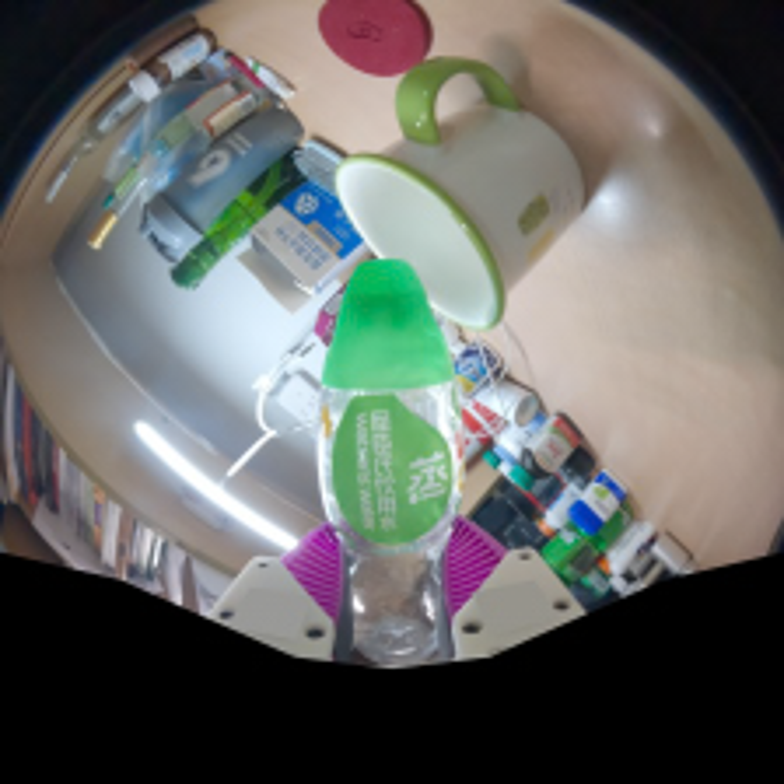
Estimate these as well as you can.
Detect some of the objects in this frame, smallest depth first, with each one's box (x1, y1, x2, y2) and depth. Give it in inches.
1. book: [161, 542, 186, 606], 12.1 in
2. blue and white box: [252, 182, 371, 294], 12.7 in

